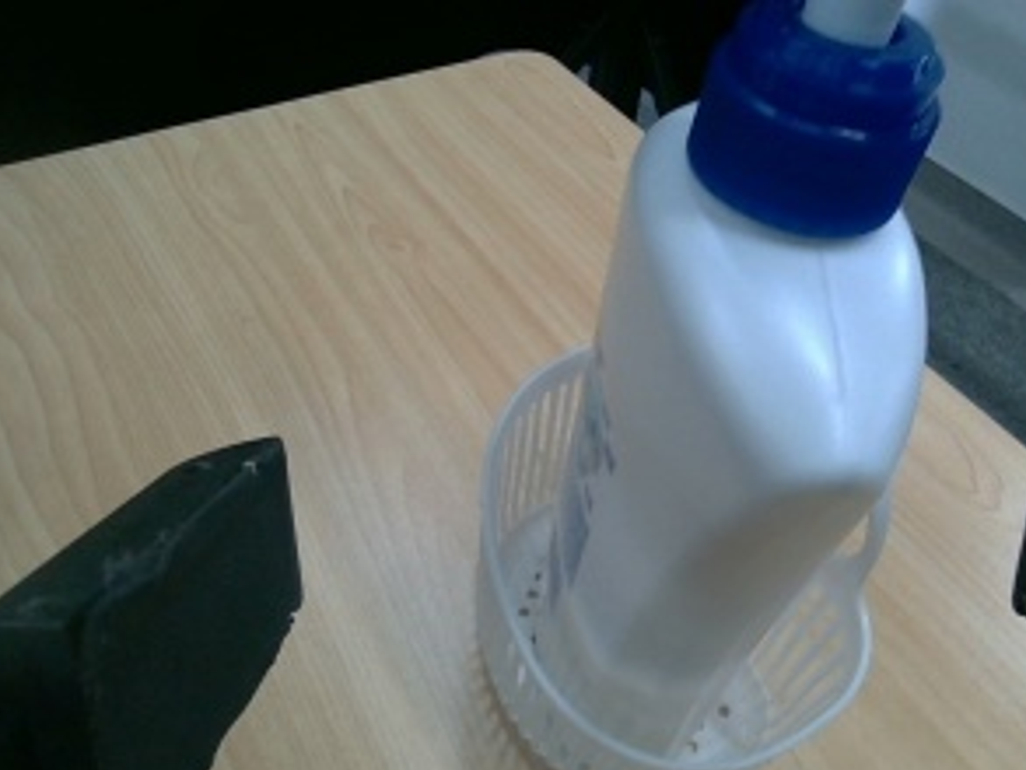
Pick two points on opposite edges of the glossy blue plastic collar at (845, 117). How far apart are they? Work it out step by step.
True size: about 3.5 cm
Endpoints: (705, 77), (930, 142)
Size in the image = sqrt((930 - 705)^2 + (142 - 77)^2) = 234 px
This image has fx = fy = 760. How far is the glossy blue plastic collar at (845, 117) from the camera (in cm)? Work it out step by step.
Depth = focal length * true size / size in the image = 760 * 3.5 / 234 = 11.4 cm
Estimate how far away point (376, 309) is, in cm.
38.8
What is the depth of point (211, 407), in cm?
34.0
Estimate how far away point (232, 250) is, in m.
0.40
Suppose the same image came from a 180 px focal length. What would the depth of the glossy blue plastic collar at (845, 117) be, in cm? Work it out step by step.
Depth = focal length * true size / size in the image = 180 * 3.5 / 234 = 2.7 cm
